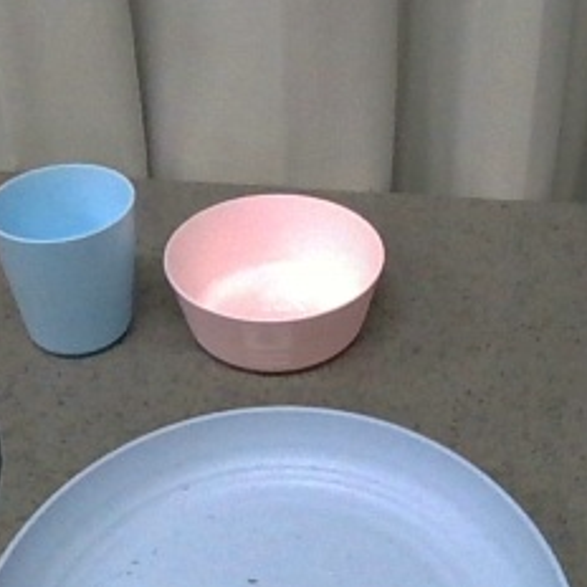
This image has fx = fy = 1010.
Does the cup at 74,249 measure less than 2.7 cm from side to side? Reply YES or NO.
NO
